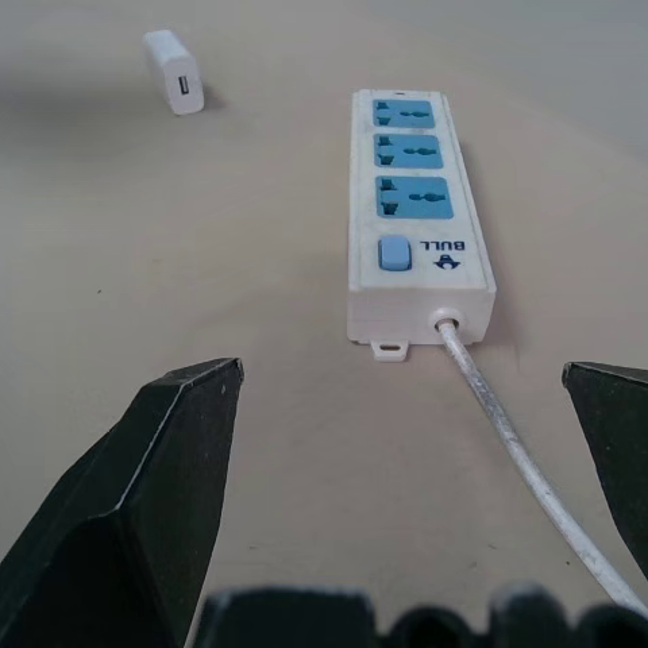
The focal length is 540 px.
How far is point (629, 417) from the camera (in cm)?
8.2
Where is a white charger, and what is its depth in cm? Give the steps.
Position in the image: (172, 64)
Endpoints: (158, 31), (191, 113)
Size in the image = sqrt((191 - 158)^2 + (113 - 31)^2) = 88 px
Physical size ≈ 5.7 cm
Depth = focal length * physical size / size in the image = 540 * 5.7 / 88 = 35.0 cm
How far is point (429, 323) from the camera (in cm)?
20.9
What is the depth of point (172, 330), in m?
0.24
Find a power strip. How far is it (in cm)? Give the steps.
Position in the image: (417, 257)
Endpoints: (350, 225), (480, 227)
Size in the image = sqrt((480 - 350)^2 + (227 - 225)^2) = 130 px
Physical size ≈ 5.4 cm
Depth = focal length * physical size / size in the image = 540 * 5.4 / 130 = 22.4 cm
